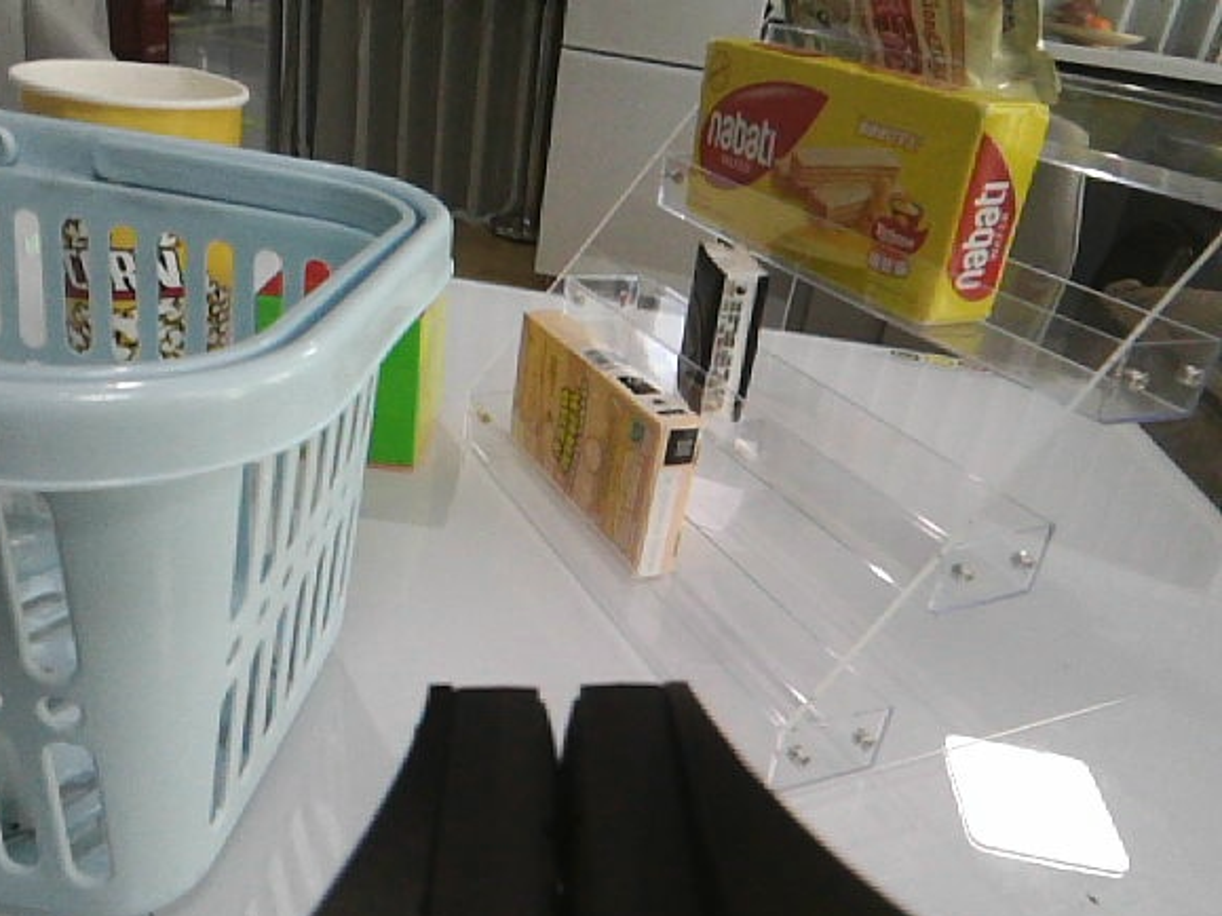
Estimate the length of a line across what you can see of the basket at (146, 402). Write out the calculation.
Actual size ~ 26.7 cm
Edges: (41, 914), (169, 137)
Size in the image = sqrt((169 - 41)**2 + (914 - 137)**2) = 787 px
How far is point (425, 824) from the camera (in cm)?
8.6
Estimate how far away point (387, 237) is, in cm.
32.3
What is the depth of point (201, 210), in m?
0.390
